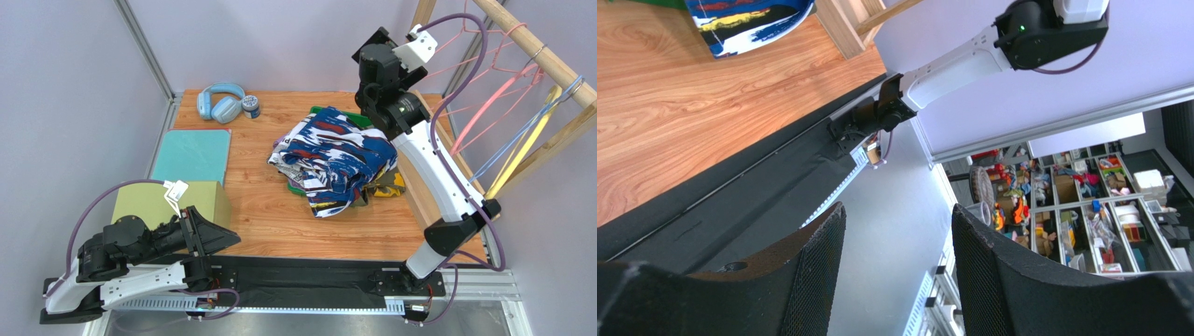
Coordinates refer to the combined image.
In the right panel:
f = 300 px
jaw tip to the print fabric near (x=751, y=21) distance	354 mm.
